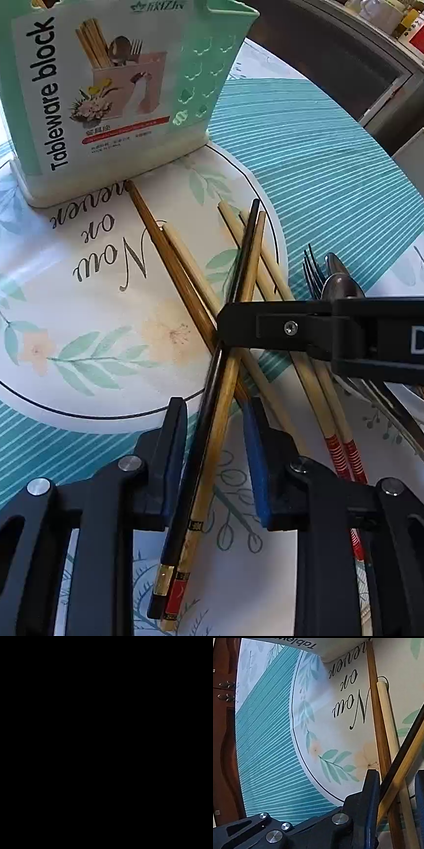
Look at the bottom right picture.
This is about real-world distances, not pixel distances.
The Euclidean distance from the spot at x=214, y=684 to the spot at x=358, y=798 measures 64.1 centimeters.
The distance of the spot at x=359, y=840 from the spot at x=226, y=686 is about 66.4 centimeters.
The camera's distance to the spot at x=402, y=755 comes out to 12.5 centimeters.
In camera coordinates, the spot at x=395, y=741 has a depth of 14.2 centimeters.
